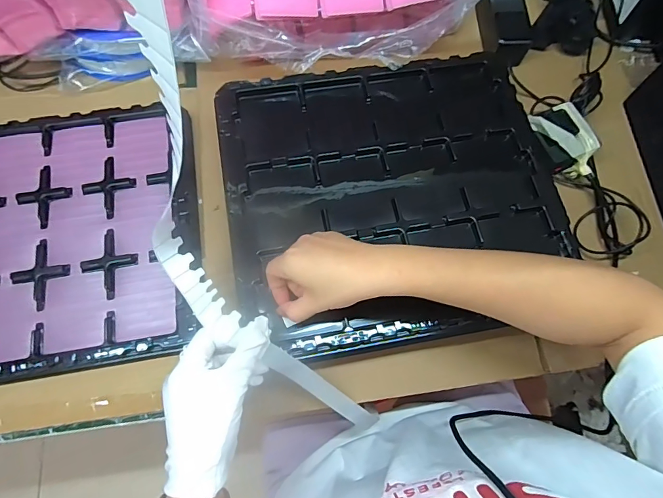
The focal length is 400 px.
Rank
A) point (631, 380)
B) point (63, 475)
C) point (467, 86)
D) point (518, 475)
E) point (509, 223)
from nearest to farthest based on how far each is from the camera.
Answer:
point (631, 380)
point (518, 475)
point (509, 223)
point (467, 86)
point (63, 475)

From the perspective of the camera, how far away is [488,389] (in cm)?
58.4

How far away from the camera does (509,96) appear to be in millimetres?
515

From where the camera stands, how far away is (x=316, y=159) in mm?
474

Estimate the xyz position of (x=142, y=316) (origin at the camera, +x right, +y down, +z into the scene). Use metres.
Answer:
(-0.226, 0.081, 0.483)

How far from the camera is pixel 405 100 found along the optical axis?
0.54 meters

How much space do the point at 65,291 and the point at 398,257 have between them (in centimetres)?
40.5

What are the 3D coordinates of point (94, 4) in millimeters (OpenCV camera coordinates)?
(-291, -300, 498)

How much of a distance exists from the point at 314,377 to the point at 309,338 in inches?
1.71

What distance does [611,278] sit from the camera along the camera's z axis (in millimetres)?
331

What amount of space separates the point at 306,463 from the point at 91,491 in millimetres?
947

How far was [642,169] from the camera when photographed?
0.56m

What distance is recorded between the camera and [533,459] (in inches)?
13.93

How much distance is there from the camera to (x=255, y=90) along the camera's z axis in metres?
0.50

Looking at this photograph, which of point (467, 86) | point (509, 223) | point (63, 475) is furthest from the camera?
point (63, 475)

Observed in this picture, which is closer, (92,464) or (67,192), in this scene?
(67,192)

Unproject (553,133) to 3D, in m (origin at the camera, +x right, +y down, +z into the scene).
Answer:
(0.285, -0.149, 0.520)

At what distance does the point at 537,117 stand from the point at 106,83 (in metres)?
0.61

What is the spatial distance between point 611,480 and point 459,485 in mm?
103

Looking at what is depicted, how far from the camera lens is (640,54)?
0.62 metres

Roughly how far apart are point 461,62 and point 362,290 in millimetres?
361

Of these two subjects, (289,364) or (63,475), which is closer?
(289,364)

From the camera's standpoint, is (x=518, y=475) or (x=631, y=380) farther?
(x=518, y=475)
